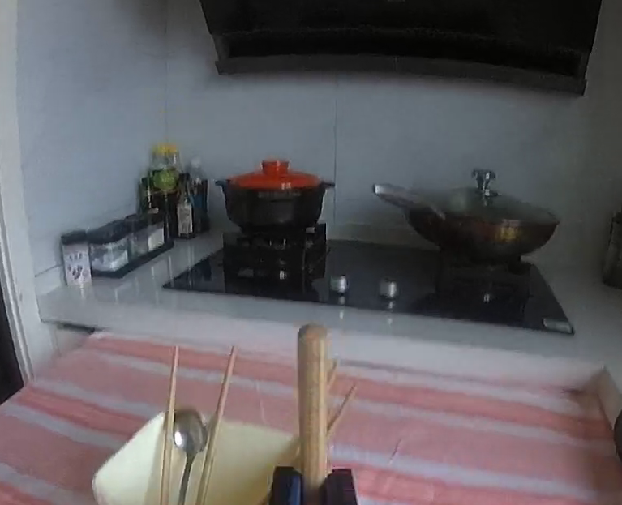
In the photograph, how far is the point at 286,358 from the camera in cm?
74.8

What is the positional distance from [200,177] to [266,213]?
1.333ft

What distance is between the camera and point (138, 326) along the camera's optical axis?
0.82 m

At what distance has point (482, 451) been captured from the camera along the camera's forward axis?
0.53 meters

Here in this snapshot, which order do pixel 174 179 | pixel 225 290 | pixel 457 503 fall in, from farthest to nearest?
1. pixel 174 179
2. pixel 225 290
3. pixel 457 503

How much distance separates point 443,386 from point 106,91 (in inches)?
37.34

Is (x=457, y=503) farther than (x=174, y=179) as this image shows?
No

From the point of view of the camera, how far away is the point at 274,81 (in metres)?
1.24

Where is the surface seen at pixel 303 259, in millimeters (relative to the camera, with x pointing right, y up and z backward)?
(-15, -14, -995)

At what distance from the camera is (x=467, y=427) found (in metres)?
0.58

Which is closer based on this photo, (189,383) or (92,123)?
(189,383)

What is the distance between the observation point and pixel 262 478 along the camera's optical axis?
0.38m

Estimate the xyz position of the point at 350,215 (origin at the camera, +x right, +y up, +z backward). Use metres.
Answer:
(0.101, 0.096, -1.272)

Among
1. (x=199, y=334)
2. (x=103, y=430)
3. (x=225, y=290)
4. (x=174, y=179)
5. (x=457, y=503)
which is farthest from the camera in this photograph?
(x=174, y=179)

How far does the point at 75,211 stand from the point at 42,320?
242mm

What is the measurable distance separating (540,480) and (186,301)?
24.61 inches

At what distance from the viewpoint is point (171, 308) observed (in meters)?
0.82

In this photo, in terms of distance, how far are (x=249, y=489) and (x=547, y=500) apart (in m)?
0.32

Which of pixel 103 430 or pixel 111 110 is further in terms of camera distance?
pixel 111 110

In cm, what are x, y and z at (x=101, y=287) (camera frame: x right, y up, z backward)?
(-41.0, -5.7, -92.0)

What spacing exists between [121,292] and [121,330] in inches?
3.42

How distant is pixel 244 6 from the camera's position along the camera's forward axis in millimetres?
1031

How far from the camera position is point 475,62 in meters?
1.03
